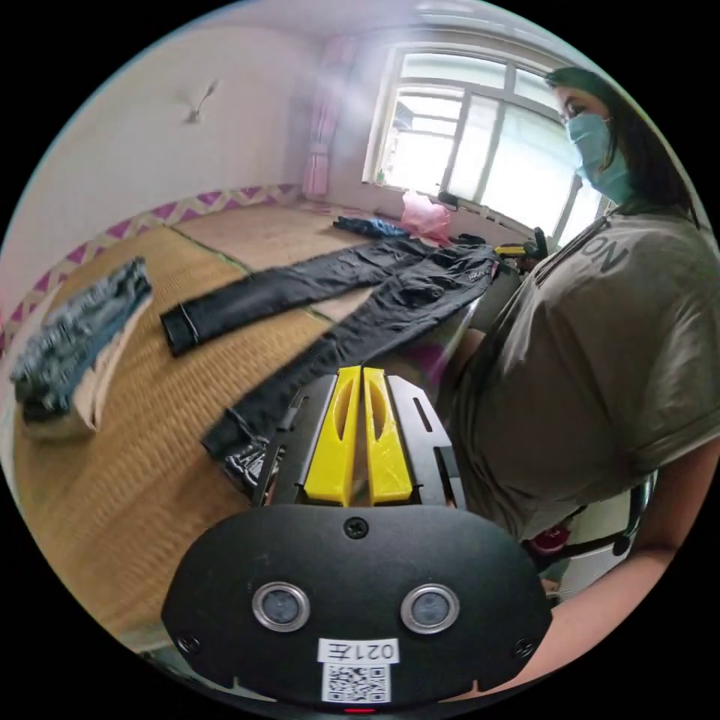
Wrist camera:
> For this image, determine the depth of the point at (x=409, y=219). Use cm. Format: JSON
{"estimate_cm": 179.3}
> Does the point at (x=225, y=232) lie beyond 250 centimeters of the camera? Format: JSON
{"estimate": false}
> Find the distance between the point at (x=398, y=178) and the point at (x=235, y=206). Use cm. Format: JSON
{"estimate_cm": 230.2}
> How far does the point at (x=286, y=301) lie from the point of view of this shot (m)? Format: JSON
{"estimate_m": 0.608}
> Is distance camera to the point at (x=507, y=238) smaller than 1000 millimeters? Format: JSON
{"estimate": false}
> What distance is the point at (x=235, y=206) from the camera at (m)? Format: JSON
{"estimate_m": 2.119}
